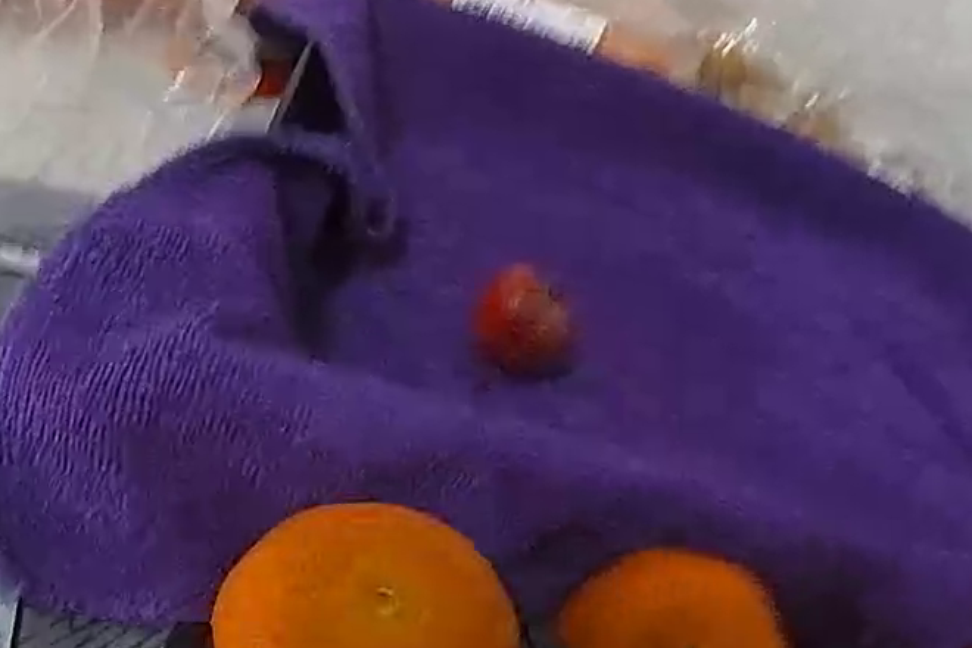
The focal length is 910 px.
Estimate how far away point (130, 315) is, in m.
0.137
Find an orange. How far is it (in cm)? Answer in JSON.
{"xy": [367, 635], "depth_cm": 10.3}
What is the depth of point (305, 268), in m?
0.187
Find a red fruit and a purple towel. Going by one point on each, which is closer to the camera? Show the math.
Red fruit: at (523, 330), depth: about 19.8 cm
Purple towel: at (809, 383), depth: about 24.4 cm
Depths: 19.8 < 24.4
Closer: red fruit
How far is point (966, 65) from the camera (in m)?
0.348
